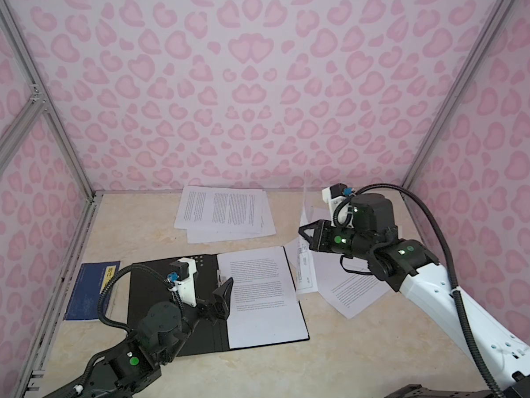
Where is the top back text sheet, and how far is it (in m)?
(198, 208), 1.180 m
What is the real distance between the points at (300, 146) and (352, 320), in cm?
57.9
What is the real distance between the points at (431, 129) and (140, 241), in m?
1.014
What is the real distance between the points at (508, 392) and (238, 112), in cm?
89.0
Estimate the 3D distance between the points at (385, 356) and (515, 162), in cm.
57.5
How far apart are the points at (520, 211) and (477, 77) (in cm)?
38.5
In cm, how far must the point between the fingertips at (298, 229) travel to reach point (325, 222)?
11.2
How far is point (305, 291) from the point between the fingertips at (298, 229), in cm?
14.1
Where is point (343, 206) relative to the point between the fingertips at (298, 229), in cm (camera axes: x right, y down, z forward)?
6.5, -5.0, -11.7
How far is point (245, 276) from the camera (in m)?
0.999
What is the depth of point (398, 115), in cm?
103.7
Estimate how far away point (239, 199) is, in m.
1.204
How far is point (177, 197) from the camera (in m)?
1.229
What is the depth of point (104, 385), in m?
0.524
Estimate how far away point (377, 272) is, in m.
0.562
